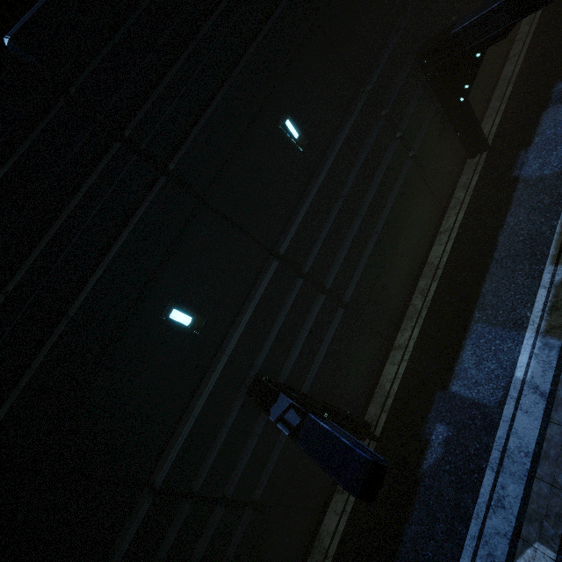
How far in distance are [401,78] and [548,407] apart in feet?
34.1

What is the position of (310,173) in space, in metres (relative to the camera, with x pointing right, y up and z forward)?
(0.82, 3.01, 7.86)

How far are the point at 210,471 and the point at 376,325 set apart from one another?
21.8ft

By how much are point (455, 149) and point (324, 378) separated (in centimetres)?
1093

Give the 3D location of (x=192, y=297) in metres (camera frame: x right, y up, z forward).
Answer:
(-1.99, -0.37, 6.34)

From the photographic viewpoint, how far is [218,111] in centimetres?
613

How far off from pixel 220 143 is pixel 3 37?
12.2 feet

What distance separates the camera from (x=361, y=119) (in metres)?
8.47

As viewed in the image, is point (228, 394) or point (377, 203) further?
point (377, 203)

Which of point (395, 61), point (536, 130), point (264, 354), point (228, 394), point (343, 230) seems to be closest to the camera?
point (228, 394)

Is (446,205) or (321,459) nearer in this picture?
(321,459)

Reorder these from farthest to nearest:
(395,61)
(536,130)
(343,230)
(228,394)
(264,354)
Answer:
(536,130), (395,61), (343,230), (264,354), (228,394)

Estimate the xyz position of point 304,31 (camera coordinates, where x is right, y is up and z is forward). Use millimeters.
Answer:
(595, 6387, 7184)

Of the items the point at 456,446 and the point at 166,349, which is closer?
the point at 166,349

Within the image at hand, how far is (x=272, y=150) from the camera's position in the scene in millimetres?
7164

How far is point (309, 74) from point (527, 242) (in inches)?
324

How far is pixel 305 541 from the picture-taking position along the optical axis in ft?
28.8

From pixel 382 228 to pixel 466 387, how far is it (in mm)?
5303

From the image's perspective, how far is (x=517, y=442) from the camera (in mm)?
6656

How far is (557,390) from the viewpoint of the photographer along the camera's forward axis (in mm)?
6602

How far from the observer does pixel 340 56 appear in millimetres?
8164

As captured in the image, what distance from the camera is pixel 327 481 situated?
9.14 m

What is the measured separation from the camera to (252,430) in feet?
23.7
